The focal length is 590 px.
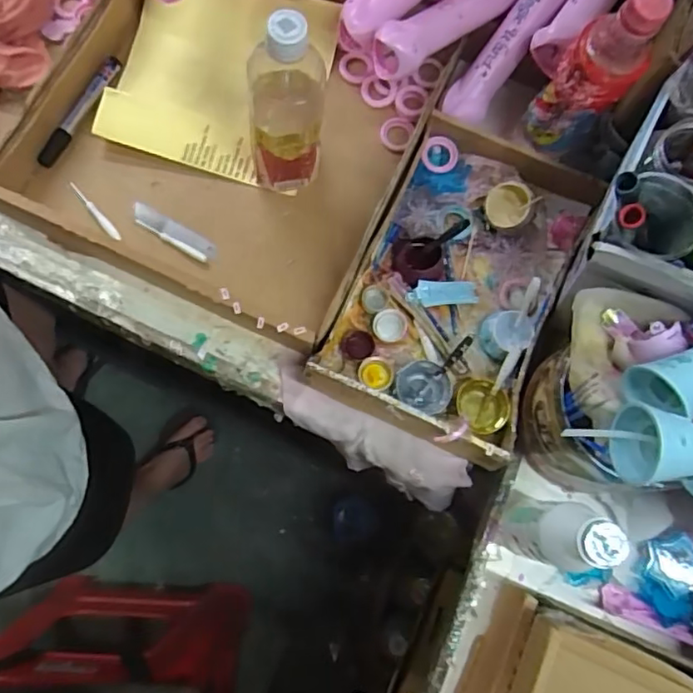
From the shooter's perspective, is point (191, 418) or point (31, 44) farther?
point (191, 418)

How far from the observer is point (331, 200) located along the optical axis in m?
0.62

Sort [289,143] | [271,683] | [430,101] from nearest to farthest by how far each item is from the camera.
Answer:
1. [289,143]
2. [430,101]
3. [271,683]

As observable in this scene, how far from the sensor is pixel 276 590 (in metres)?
1.15

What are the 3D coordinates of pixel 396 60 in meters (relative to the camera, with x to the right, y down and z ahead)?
(0.046, -0.265, 0.564)

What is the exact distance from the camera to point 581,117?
548 millimetres

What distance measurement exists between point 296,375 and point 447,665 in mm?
288

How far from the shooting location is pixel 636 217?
381 millimetres

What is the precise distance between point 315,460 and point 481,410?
2.291 ft

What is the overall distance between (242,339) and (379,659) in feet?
2.48

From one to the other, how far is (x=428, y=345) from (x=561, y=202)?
0.676 feet

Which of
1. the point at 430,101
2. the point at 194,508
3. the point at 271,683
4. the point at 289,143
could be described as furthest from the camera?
the point at 194,508

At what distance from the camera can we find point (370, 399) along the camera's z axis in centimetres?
52.2

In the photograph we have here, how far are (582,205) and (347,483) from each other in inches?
29.67

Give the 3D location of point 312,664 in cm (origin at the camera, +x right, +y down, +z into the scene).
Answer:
(-6.3, 58.8, 107.4)

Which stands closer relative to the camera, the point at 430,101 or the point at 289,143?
the point at 289,143

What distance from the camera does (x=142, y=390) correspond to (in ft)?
3.96

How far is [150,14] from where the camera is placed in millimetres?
627

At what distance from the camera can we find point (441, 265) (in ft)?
1.88

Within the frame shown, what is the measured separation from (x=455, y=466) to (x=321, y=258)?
0.773 ft

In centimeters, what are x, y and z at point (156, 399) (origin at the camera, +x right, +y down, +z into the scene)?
(-39.4, 11.1, 121.2)

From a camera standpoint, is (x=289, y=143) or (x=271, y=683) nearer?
(x=289, y=143)

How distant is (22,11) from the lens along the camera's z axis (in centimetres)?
59.1
